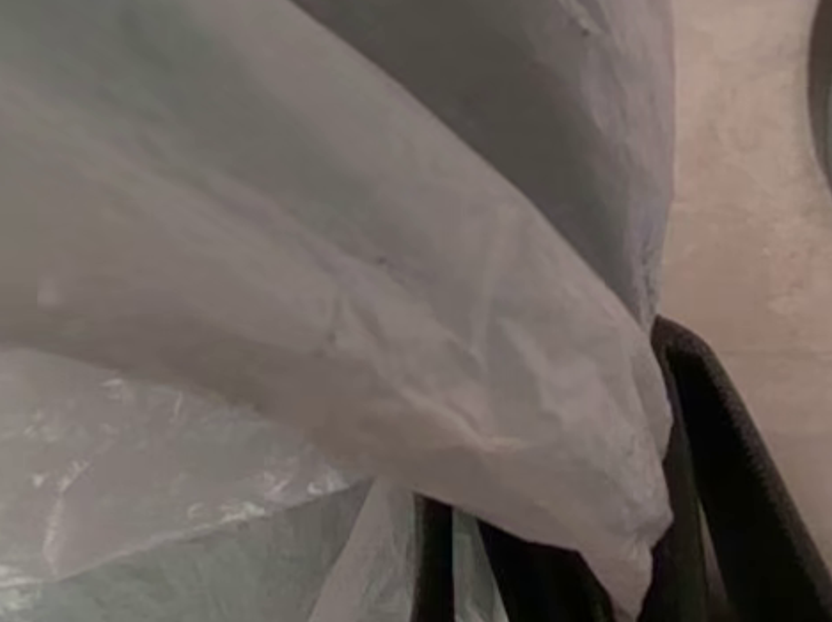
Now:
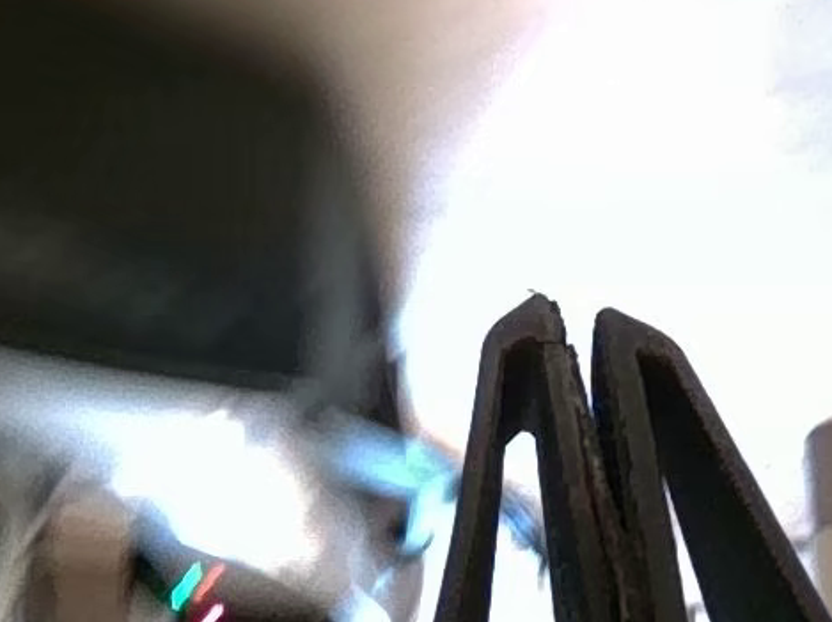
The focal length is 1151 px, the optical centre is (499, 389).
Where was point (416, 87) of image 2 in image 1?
out of view
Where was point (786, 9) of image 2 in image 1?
out of view
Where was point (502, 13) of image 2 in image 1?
out of view
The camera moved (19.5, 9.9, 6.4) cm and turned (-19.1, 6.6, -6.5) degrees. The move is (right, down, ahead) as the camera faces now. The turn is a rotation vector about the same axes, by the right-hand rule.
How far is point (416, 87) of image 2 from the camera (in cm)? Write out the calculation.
In image 1: out of view, so can't triangulate
Depth by eye ≈ 61.9 cm
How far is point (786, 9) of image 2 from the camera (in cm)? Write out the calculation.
In image 1: out of view, so can't triangulate
Depth by eye ≈ 57.0 cm
